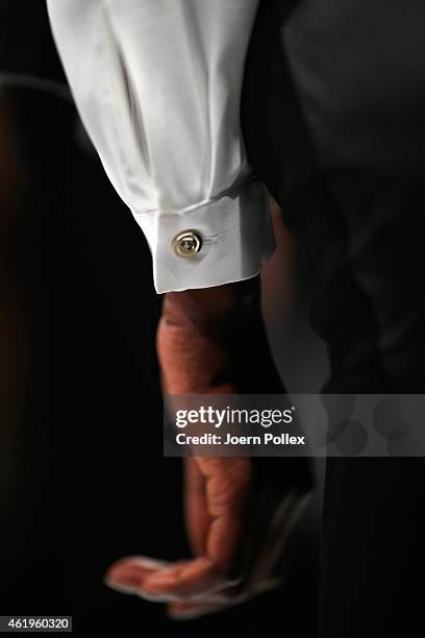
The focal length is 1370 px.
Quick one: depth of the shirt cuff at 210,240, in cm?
81.9 cm
